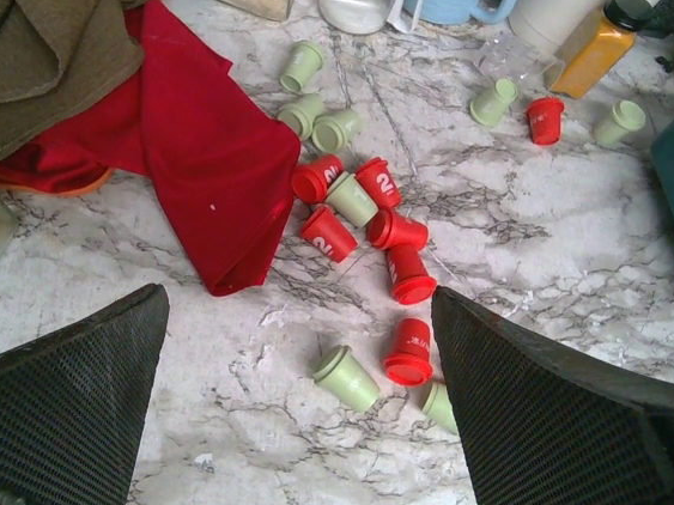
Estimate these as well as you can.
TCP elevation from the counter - 21 cm.
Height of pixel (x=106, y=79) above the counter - 4 cm.
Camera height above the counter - 35 cm.
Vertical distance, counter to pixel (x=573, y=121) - 0 cm.
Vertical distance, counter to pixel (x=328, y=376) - 3 cm.
